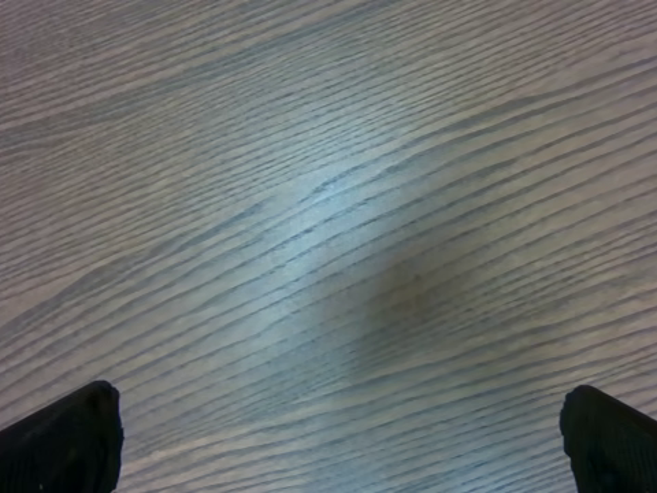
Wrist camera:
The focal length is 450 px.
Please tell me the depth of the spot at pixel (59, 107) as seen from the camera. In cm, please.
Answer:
27.9
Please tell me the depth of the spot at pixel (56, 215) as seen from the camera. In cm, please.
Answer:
28.1
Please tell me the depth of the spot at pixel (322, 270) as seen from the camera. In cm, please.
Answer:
26.5
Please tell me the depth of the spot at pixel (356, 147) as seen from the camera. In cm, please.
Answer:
26.1
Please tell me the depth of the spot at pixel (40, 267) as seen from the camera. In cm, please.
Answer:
28.4
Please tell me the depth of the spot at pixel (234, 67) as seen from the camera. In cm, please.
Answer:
26.7
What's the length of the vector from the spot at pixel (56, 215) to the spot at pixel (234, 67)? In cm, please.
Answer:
14.3
